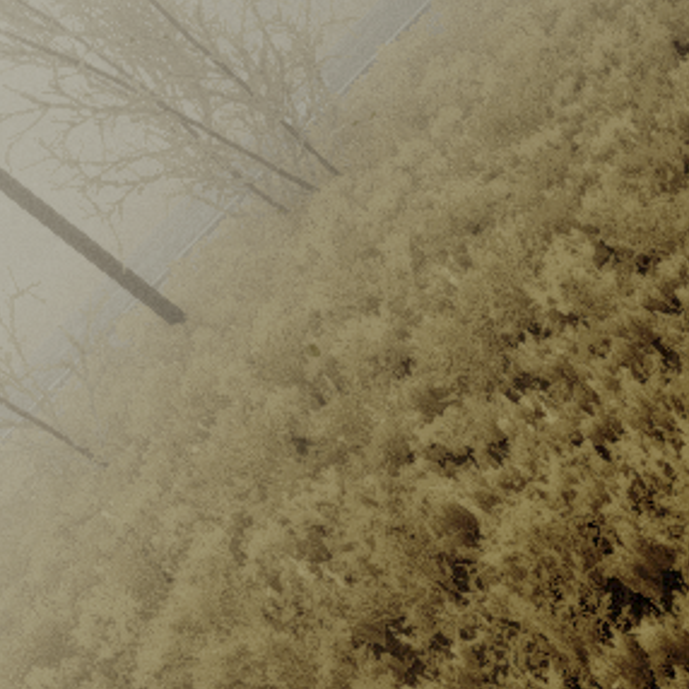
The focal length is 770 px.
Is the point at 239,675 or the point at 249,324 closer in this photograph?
the point at 239,675

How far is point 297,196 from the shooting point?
13.1 m

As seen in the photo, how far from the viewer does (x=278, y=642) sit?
17.8ft

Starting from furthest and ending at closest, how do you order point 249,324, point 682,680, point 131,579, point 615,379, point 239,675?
point 249,324 → point 131,579 → point 239,675 → point 615,379 → point 682,680

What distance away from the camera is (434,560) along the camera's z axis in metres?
5.12

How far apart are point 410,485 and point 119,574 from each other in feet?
13.0

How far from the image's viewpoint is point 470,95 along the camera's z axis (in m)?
10.2

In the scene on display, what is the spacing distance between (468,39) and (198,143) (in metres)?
4.78

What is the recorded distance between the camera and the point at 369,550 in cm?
505

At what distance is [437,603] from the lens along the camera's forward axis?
5163 millimetres

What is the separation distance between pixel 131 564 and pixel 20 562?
3668 mm

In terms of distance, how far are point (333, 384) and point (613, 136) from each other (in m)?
3.86

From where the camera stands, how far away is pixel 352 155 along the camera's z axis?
12.3 meters

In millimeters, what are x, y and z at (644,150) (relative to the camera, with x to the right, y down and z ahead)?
(2344, -1507, 5626)

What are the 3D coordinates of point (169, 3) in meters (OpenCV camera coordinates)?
(-2.67, -5.24, 11.34)

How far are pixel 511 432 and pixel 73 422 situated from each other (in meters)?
10.6

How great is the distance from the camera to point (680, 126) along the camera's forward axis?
5991 millimetres

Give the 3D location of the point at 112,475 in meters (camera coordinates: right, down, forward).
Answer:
(-3.01, 1.58, 11.29)

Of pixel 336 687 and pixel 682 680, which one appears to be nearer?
pixel 682 680

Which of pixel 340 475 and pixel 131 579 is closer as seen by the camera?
pixel 340 475

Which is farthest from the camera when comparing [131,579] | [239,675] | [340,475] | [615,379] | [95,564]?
[95,564]

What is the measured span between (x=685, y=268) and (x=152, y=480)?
21.5ft
